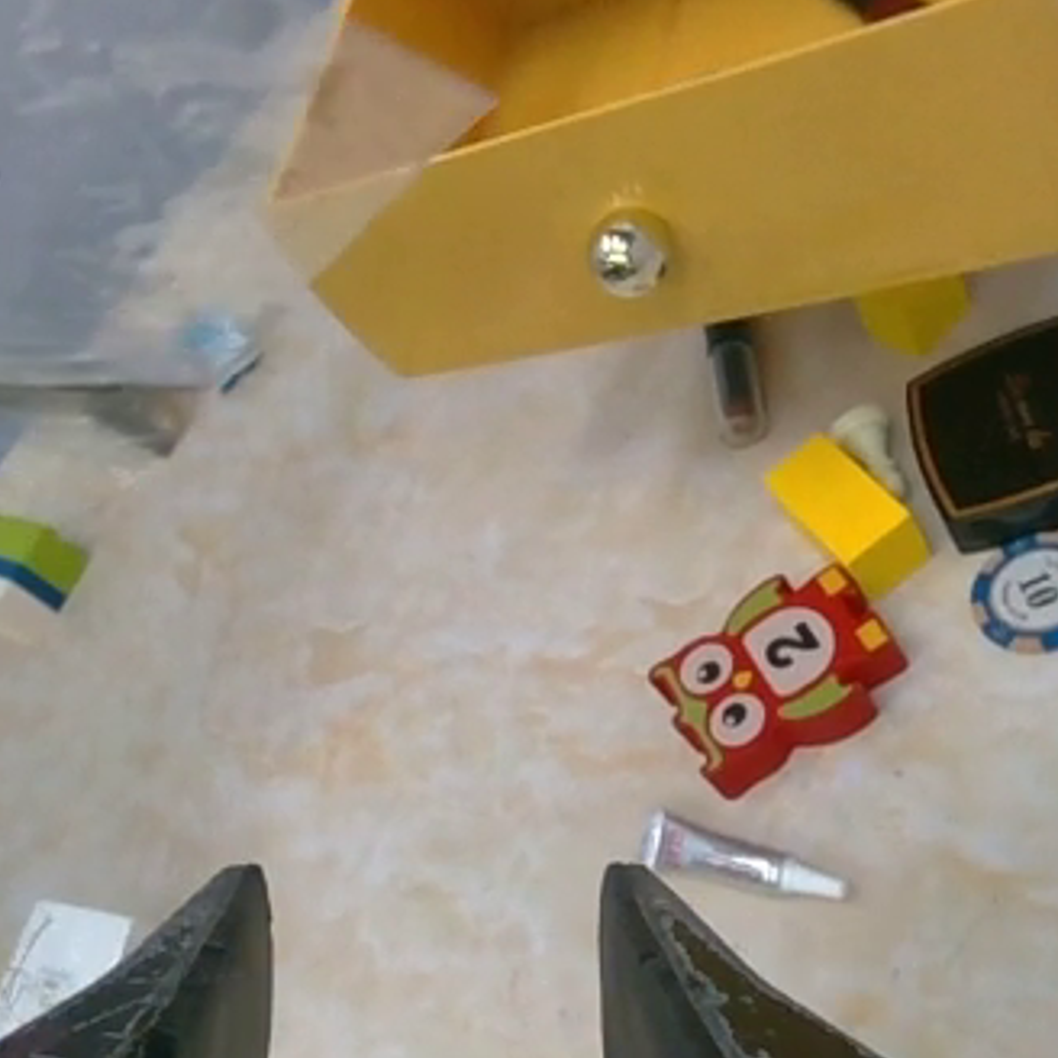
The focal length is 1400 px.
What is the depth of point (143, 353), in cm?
29.5
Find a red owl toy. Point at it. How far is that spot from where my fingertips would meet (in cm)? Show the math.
Where the fingertips would meet: pixel (437, 887), depth: about 14.9 cm
Red owl toy: pixel (762, 685), depth: about 42.7 cm
Ahead = object depth - fingertip depth = 42.7 - 14.9 = 27.8 cm
Right of the fingertips: about 9.2 cm
Down from the fingertips: about -2.3 cm
Straight-line distance = sqrt(ahead^2 + right^2 + down^2) = sqrt(27.8^2 + 9.2^2 + (-2.3)^2) = 29.4 cm
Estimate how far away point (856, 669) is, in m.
0.42
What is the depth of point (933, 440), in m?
0.44
